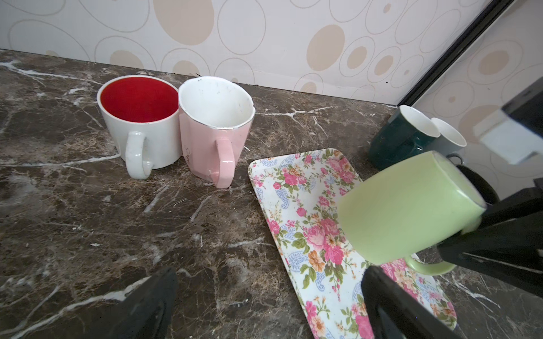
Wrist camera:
[request] Which horizontal direction in the frame leads the flowered tray at x=300, y=182 to the pink mug at x=215, y=104?
[reply] left
[request] Considering only the image's vertical axis, to reach the flowered tray at x=300, y=182, which way does the dark green mug at x=410, y=131 need to move?
[reply] down
[request] What should the robot do to move the red-lined mug at x=136, y=100 to where the dark green mug at x=410, y=131 is? Give the distances along the camera's left/right, up/down and forward/back. Report lengths in cm. A rough figure will do.
[reply] 43 cm to the right, then 2 cm down, then 9 cm forward
[request] up or down in the image to move the gripper away from the pink mug at x=215, y=104?
[reply] down
